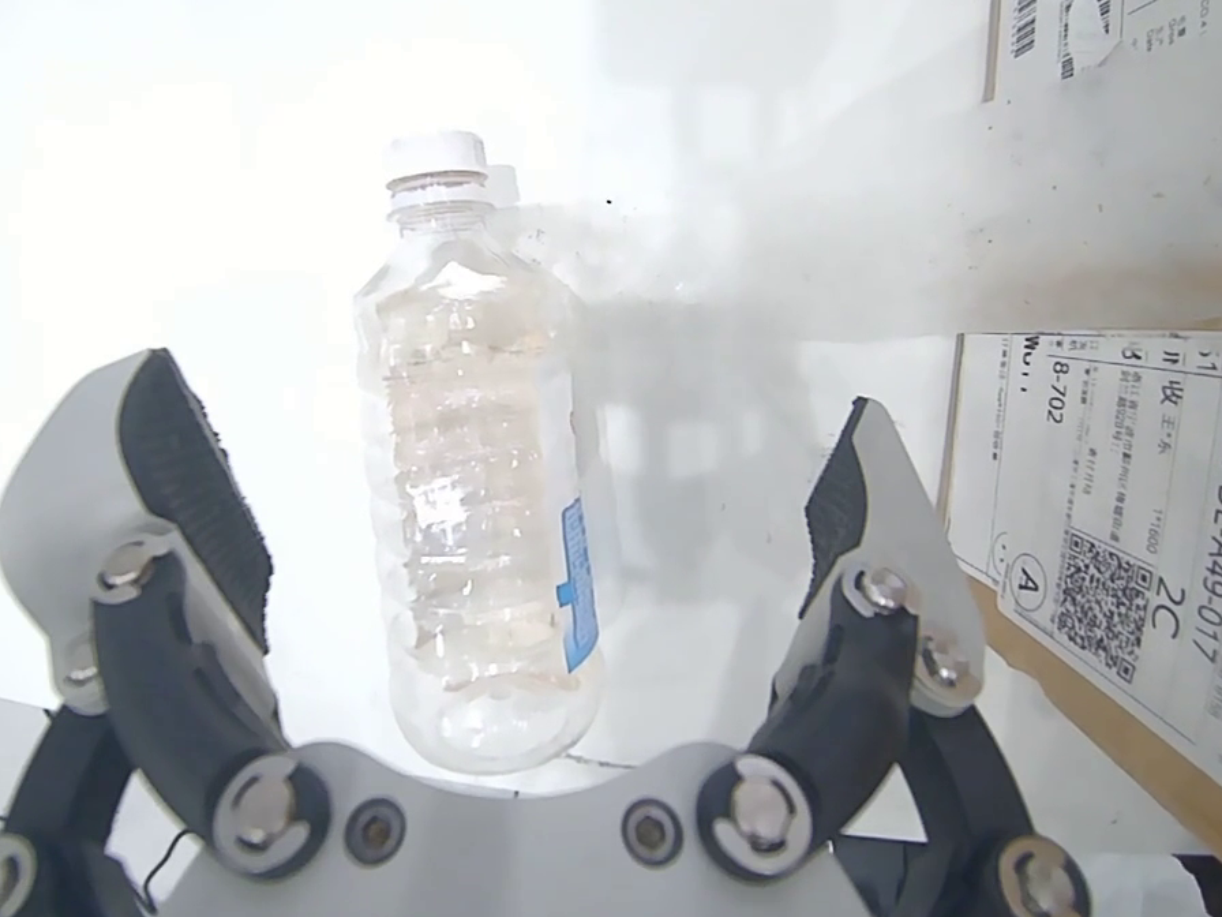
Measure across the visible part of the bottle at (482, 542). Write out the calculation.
Actual size: about 17.7 cm
Edges: (448, 132), (501, 771)
Apparent size = sqrt((501 - 448)^2 + (771 - 132)^2) = 641 px
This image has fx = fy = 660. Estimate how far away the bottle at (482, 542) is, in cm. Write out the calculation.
Distance from the camera = focal length * actual size / apparent size = 660 * 17.7 / 641 = 18.2 cm
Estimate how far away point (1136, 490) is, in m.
0.13
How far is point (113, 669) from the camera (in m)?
0.07
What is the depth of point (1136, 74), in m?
0.13
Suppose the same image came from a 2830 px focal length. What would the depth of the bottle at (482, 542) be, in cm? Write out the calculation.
Distance from the camera = focal length * actual size / apparent size = 2830 * 17.7 / 641 = 78.1 cm
